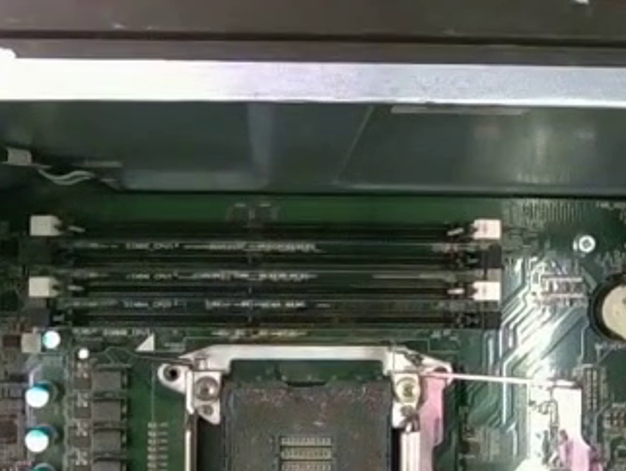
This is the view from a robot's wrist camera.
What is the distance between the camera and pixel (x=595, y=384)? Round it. 28 cm
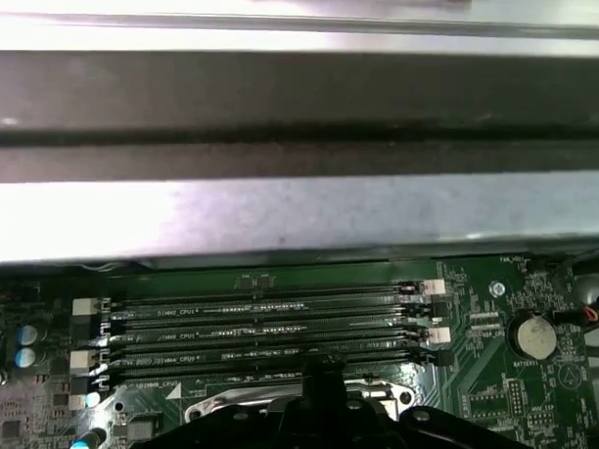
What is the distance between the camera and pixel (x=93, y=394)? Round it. 16 cm
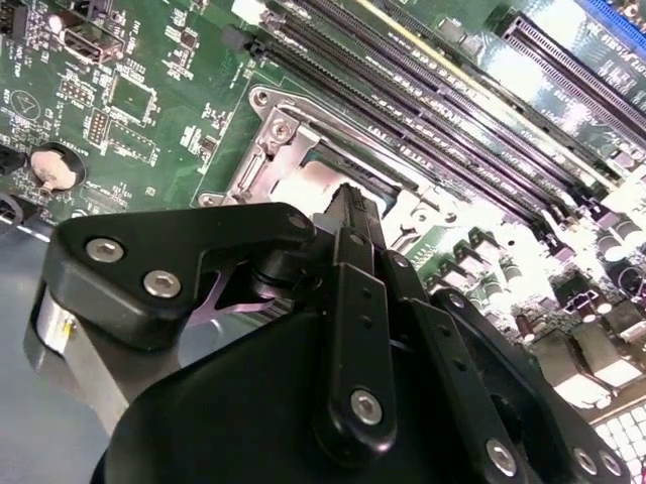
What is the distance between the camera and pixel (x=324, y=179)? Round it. 17 cm
